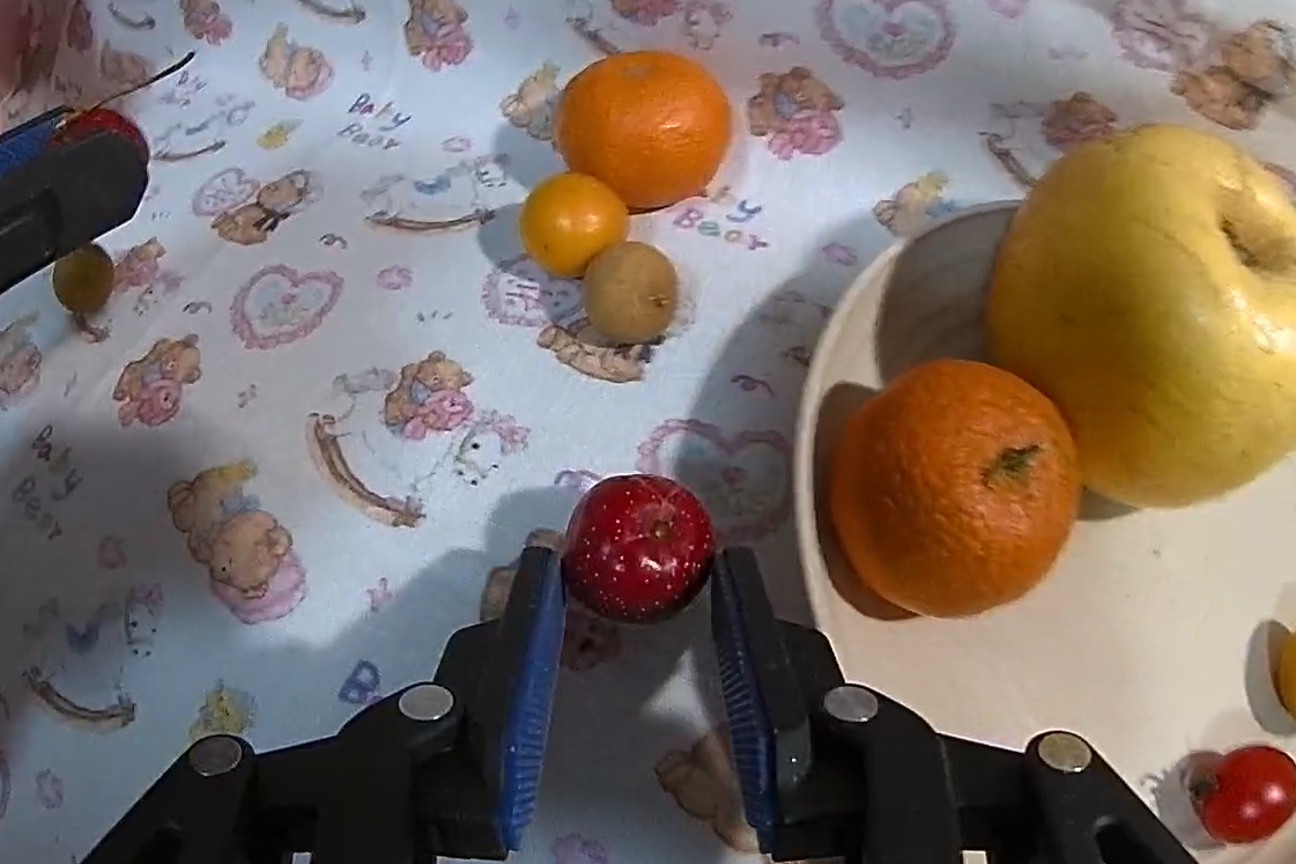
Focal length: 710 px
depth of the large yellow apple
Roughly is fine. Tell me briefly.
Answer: Maybe 0.10m.
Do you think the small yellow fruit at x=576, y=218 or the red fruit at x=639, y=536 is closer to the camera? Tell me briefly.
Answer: Looks like the red fruit.
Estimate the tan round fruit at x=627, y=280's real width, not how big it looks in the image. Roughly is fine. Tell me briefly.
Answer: I'd say 0.02m.
